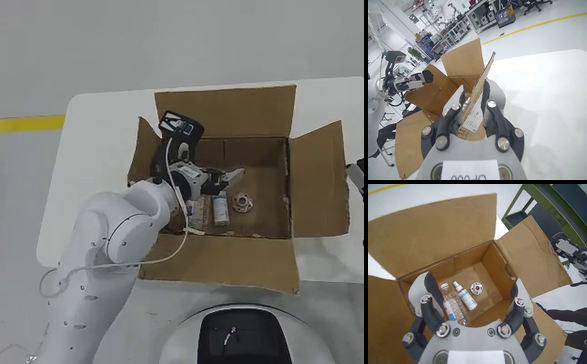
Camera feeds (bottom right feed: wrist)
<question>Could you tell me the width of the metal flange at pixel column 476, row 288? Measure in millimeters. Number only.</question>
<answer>57</answer>
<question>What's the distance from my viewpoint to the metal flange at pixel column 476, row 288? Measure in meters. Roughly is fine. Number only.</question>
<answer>0.37</answer>
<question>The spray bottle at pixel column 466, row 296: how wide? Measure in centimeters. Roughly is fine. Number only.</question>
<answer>4</answer>
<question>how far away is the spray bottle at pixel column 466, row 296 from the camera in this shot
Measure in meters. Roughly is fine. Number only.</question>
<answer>0.32</answer>
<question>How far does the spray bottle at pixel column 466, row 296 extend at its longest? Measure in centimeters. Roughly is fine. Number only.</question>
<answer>14</answer>
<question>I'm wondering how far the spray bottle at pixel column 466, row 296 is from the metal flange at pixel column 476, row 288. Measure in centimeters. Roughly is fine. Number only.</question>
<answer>6</answer>
